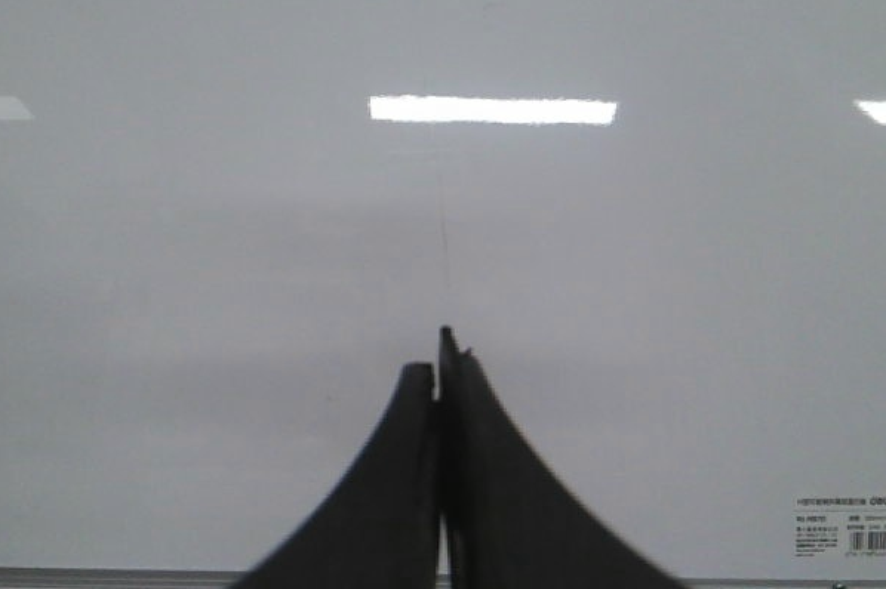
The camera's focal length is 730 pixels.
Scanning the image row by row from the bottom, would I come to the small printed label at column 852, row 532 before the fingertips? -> yes
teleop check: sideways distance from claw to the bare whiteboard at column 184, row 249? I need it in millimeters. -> left: 112
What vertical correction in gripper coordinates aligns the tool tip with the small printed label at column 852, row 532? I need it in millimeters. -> down: 179
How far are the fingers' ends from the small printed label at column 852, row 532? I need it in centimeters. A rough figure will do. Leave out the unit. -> 31
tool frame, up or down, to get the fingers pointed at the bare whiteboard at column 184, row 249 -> down
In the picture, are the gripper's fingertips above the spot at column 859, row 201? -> no
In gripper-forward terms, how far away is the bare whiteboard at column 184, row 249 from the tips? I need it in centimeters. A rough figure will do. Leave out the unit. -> 20
